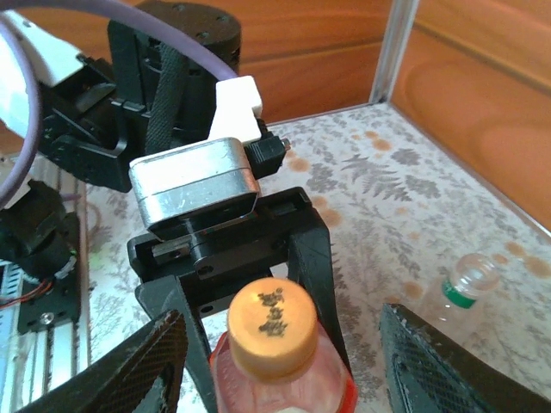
If the image were rotated 180 degrees, which side of the white bottle near (x=450, y=305) would the gold cap near (x=272, y=317) be on, right or left?
Answer:
right
Seen from the camera, in which direction would pushing the gold cap near (x=272, y=317) sideways never bring it nearer to the white bottle near (x=450, y=305): right or left?
Answer:
left
